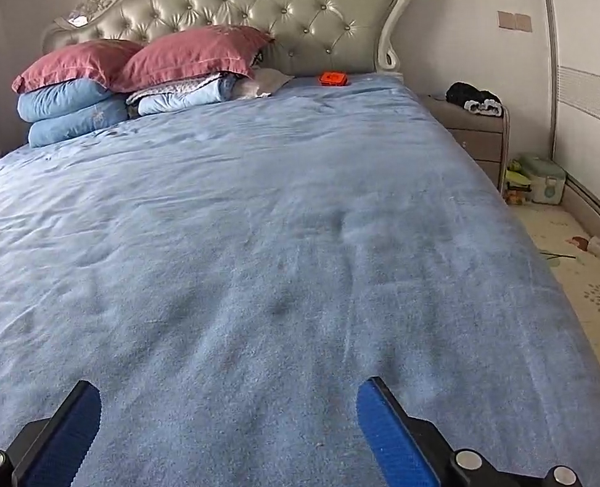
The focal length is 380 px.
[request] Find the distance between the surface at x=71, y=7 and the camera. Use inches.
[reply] ~64.9 inches.
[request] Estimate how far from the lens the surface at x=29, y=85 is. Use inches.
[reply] ~54.2 inches.
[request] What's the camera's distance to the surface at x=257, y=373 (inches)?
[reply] ~7.7 inches.
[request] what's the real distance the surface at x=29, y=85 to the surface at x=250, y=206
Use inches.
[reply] ~67.8 inches.
